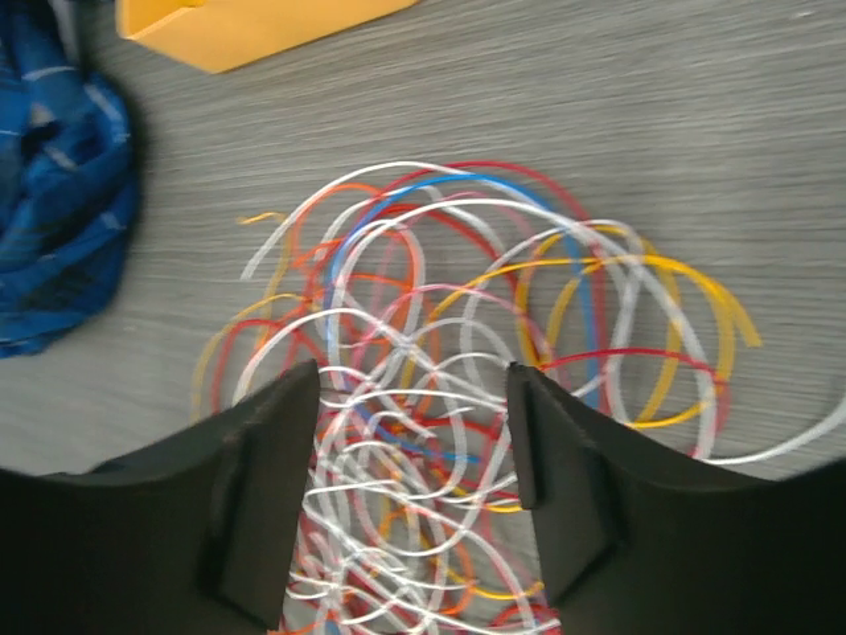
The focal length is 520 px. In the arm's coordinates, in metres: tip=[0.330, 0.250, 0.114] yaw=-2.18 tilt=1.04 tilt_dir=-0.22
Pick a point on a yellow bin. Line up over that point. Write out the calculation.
Yellow bin: at (216, 36)
Spot straight below the gripper: (534, 368)
Gap right in the image ~ -0.170 m
Gap up in the image ~ 0.184 m
Image right, in the arm's axes = (cos(yaw), sin(yaw)) = (cos(-2.18), sin(-2.18)) = (-0.572, -0.820)
Image up, in the arm's axes = (-sin(yaw), cos(yaw)) = (0.820, -0.572)
Move = gap right * image right + gap up * image up = -0.170 * (-0.572, -0.820) + 0.184 * (0.820, -0.572) = (0.248, 0.034) m
New position = tip + move = (0.330, 0.250) + (0.248, 0.034) = (0.578, 0.284) m
Distance to move = sqrt(0.248**2 + 0.034**2) = 0.250 m
Lined up before moving (within 0.02 m)? 0.250 >= 0.02, so no
